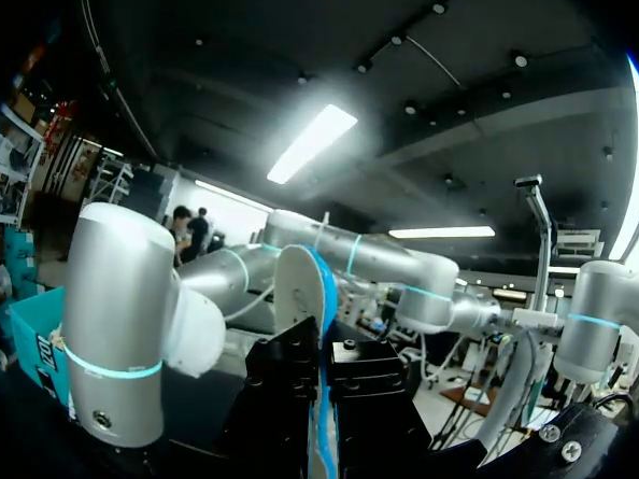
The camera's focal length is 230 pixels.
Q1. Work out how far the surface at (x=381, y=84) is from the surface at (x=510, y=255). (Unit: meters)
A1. 4.47 meters

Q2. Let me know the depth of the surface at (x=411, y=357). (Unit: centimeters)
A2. 187 centimeters

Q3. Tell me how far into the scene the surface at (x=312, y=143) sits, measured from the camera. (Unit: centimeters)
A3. 210 centimeters

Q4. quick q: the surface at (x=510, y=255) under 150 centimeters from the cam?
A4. No

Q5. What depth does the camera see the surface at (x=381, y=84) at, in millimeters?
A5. 1702 millimeters

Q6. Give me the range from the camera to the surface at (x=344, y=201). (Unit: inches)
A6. 168 inches

